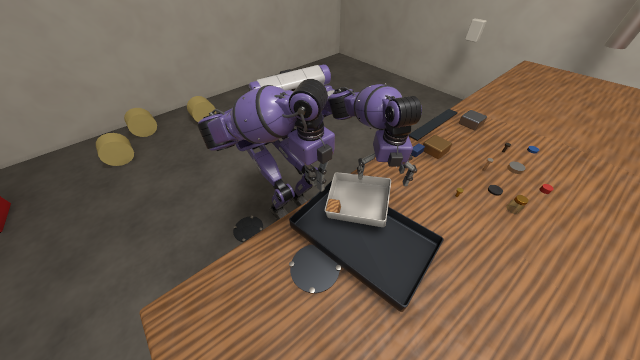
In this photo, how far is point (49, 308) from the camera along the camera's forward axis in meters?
1.441

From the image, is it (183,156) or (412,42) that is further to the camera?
(412,42)

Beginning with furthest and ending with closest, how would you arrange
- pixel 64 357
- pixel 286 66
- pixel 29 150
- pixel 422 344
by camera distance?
pixel 286 66 → pixel 29 150 → pixel 64 357 → pixel 422 344

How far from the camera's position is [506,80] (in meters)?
1.537

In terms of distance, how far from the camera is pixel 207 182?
6.985 feet

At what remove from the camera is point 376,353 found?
57.7 centimetres

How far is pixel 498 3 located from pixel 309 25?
2.347m

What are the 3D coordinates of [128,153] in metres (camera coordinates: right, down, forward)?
(-1.838, -0.254, 2.299)

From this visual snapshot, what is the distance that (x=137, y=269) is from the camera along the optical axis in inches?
62.74

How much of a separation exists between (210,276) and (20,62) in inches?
114.96

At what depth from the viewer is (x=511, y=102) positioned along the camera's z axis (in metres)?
1.350

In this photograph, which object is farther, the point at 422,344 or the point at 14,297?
the point at 14,297

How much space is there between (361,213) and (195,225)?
4.903 ft

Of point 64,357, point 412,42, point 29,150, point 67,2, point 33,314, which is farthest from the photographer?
point 412,42

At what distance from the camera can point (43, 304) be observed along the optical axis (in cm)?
145.8

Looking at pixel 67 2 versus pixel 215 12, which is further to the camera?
pixel 215 12

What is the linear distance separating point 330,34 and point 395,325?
14.047ft

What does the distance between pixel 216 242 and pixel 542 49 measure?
3.308m

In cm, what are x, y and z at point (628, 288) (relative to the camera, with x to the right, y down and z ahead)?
(85.1, 29.9, 66.1)

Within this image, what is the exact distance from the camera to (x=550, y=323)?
60.9 centimetres

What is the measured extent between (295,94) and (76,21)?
2.962 m

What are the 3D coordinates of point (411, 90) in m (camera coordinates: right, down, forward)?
(1.220, -1.193, 3.193)

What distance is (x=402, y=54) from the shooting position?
3326 mm
